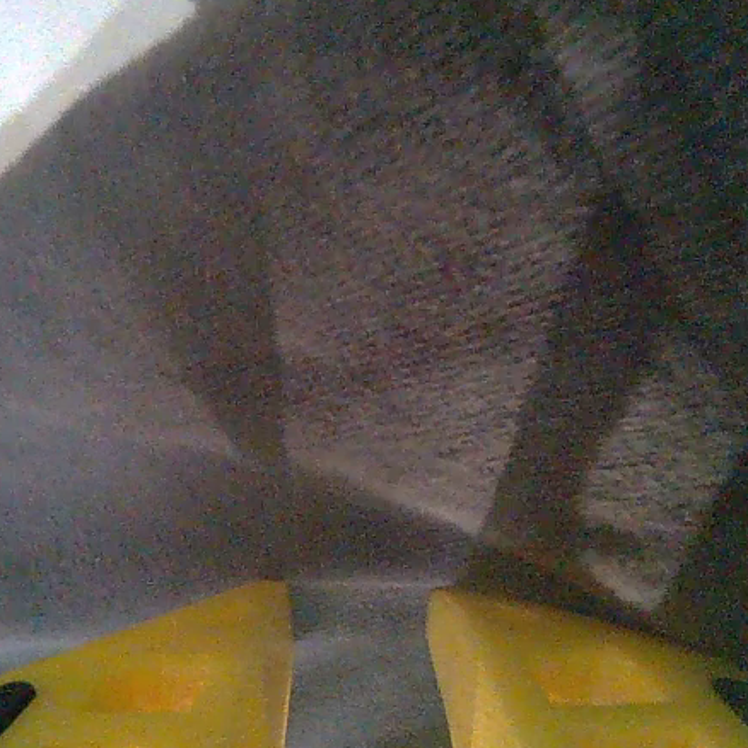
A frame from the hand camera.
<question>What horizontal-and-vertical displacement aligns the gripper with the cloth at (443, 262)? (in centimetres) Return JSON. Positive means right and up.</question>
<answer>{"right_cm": 0.7, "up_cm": 5.1}</answer>
